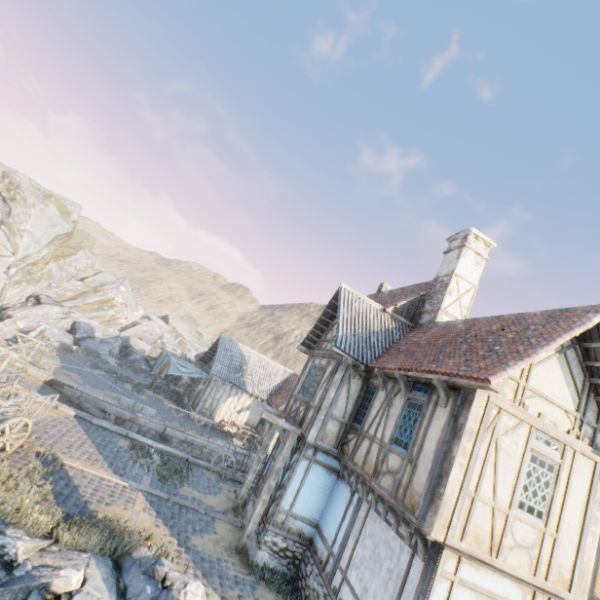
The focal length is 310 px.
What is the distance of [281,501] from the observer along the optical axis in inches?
401

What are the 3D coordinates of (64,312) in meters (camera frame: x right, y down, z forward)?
(-21.96, 1.17, 28.92)

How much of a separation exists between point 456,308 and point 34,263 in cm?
3681

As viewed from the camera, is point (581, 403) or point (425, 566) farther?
point (581, 403)

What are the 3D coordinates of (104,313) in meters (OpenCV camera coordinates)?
(-20.04, 1.39, 31.83)

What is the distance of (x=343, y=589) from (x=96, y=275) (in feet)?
122

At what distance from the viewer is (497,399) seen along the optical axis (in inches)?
266

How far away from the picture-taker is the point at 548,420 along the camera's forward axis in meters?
7.21

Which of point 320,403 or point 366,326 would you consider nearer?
point 320,403

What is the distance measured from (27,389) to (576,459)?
2009cm

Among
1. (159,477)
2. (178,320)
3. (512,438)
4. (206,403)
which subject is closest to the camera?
(512,438)

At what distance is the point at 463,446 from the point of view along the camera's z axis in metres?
6.43

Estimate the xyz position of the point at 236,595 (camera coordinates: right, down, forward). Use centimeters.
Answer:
(-164, 764, 807)

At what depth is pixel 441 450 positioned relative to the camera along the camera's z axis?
658 cm

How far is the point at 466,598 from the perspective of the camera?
6.19 meters

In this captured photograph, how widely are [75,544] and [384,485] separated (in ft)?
23.1

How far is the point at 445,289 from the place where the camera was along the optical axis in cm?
1312

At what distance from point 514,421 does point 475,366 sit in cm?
148

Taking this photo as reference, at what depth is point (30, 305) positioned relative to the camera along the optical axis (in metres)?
27.8

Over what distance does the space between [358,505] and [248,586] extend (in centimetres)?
372

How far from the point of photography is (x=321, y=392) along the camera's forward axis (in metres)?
11.0

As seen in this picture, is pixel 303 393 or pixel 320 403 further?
pixel 303 393

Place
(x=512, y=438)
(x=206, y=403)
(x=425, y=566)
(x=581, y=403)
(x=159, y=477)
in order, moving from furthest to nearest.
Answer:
(x=206, y=403)
(x=159, y=477)
(x=581, y=403)
(x=512, y=438)
(x=425, y=566)
